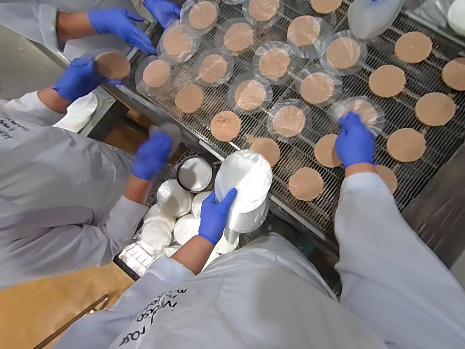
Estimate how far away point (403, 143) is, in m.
0.504
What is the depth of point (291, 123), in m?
0.546
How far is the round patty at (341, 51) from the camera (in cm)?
54.9
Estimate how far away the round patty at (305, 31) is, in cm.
56.5
